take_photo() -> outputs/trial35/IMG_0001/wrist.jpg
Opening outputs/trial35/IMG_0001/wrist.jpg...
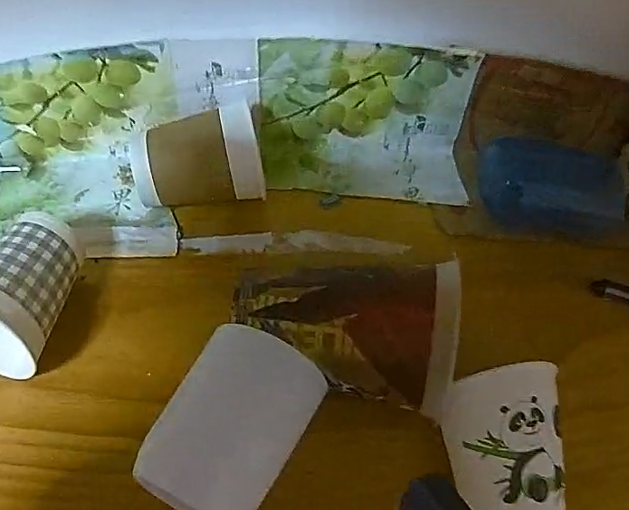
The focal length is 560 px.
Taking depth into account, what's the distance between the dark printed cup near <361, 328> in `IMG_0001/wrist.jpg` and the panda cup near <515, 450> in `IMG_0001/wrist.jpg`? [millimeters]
93 mm.
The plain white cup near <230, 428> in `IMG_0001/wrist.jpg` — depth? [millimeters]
236 mm.
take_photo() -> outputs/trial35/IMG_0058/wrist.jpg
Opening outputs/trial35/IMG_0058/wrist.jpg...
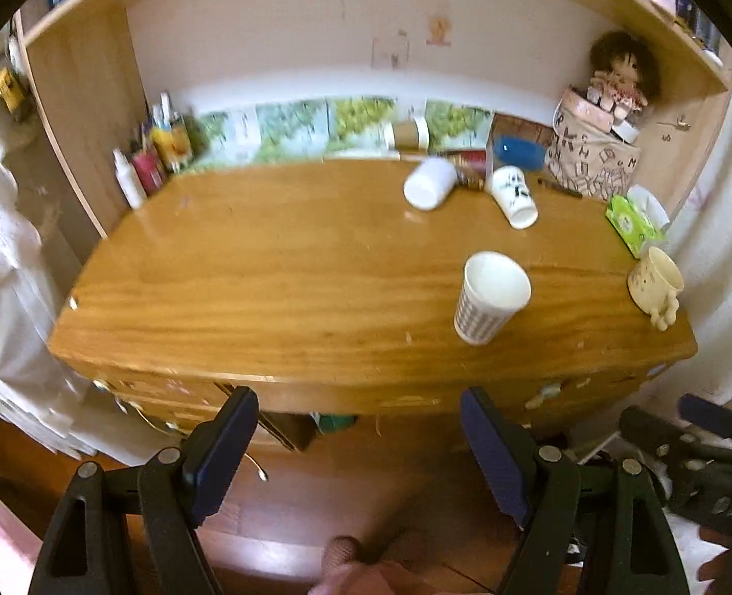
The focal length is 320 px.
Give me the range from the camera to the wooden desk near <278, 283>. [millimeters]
379 mm.
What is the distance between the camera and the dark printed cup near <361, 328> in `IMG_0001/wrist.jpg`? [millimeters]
257 mm.
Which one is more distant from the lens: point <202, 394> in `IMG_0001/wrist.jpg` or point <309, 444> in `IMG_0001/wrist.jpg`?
Point <309, 444> in `IMG_0001/wrist.jpg`.
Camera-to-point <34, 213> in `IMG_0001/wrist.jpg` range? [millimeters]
302 mm.
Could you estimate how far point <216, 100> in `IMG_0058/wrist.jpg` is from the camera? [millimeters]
522 mm.
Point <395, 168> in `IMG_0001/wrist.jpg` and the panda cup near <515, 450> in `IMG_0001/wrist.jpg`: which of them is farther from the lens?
Point <395, 168> in `IMG_0001/wrist.jpg`.
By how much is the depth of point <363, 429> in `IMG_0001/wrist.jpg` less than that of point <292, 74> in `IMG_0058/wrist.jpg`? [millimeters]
203 mm.
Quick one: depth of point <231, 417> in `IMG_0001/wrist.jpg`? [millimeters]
239 mm.
